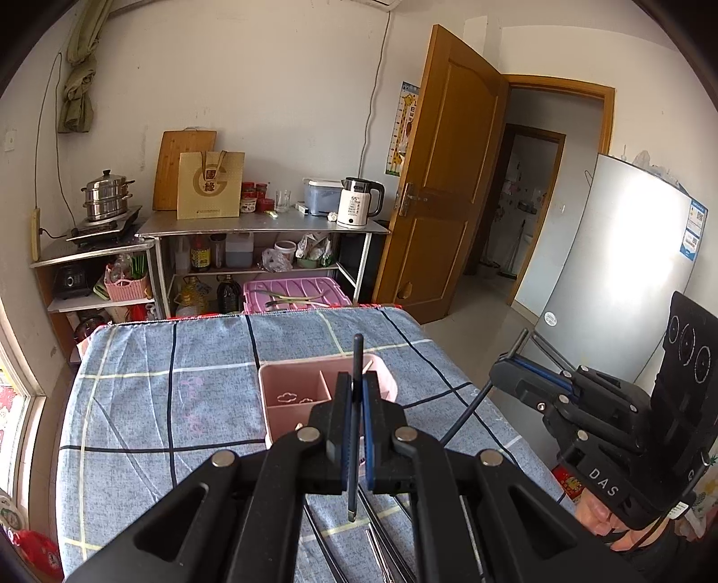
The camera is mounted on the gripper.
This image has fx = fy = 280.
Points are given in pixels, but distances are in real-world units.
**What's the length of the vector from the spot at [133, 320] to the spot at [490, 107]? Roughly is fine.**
about 245 centimeters

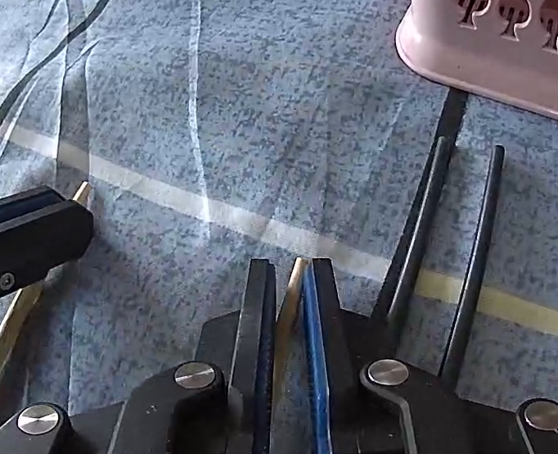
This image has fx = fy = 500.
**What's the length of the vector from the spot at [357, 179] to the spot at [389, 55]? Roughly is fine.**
about 5 centimeters

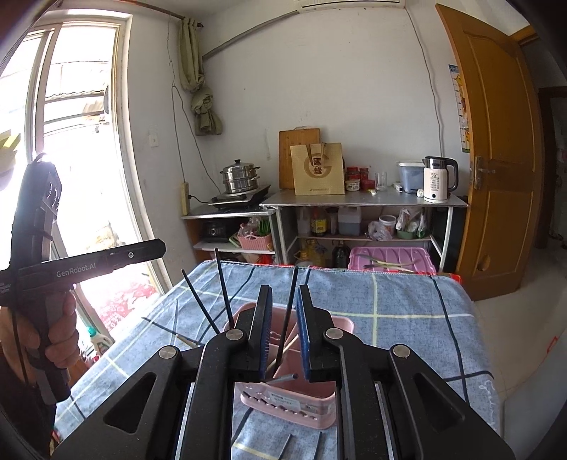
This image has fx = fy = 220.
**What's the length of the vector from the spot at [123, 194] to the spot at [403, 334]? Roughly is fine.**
about 158 centimeters

